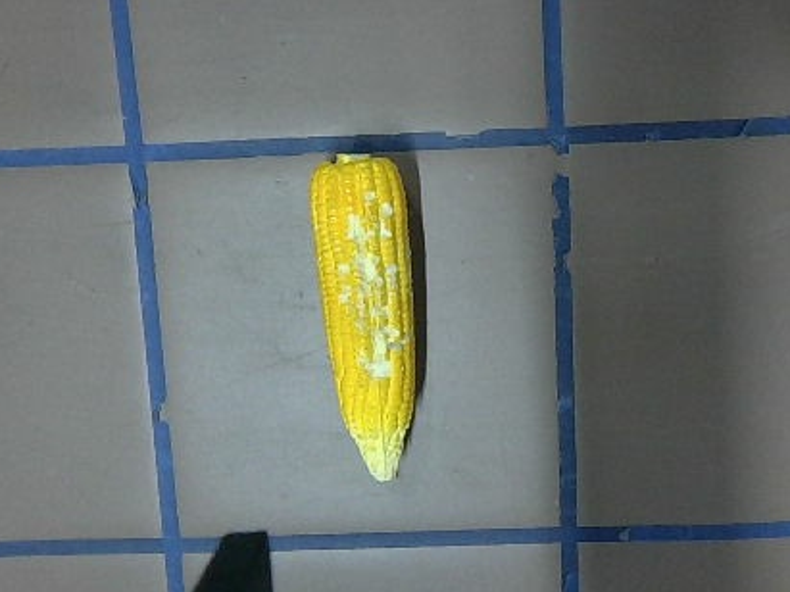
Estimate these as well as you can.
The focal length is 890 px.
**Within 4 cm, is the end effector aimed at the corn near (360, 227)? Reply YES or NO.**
NO

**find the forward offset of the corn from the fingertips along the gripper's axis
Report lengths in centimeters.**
30 cm

